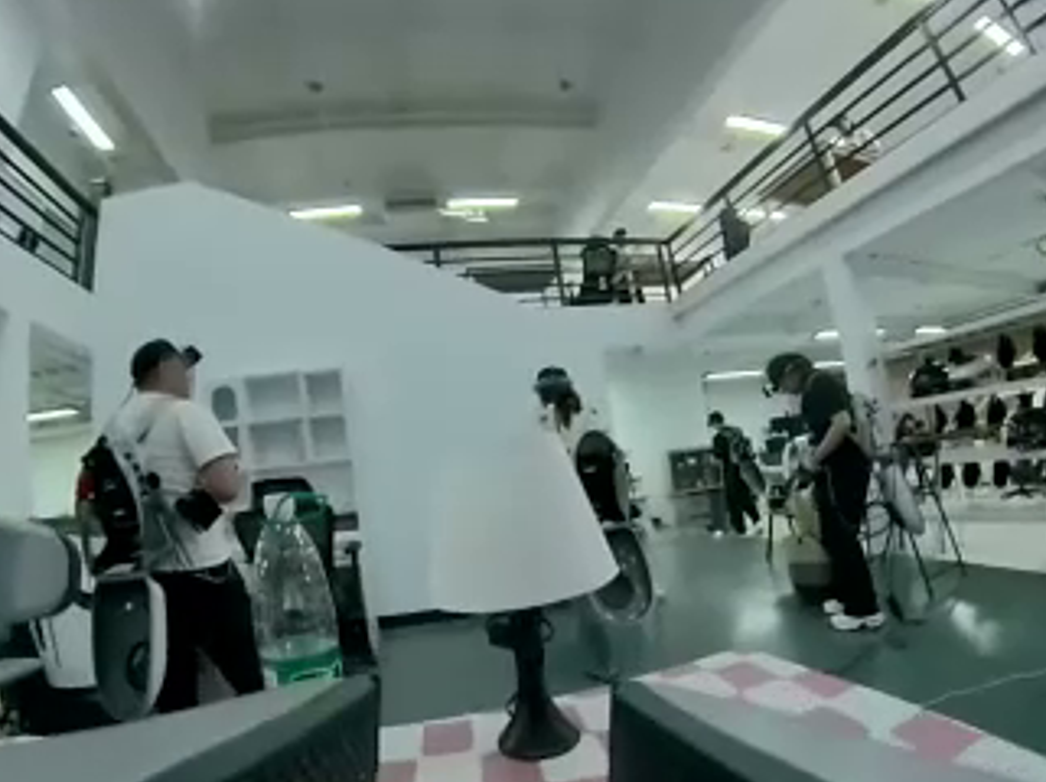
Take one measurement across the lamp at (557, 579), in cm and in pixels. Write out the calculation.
Actual size ≈ 14.4 cm
Edges: (476, 615), (611, 556)
Apparent size = sqrt((611 - 476)^2 + (615 - 556)^2) = 147 px
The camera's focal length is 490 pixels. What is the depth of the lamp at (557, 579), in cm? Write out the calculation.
Distance = focal length * actual size / apparent size = 490 * 14.4 / 147 = 48.0 cm
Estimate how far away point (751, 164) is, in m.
3.62
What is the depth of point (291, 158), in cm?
533.0
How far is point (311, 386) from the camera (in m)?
2.99
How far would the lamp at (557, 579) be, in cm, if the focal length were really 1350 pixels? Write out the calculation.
Distance = focal length * actual size / apparent size = 1350 * 14.4 / 147 = 132.2 cm
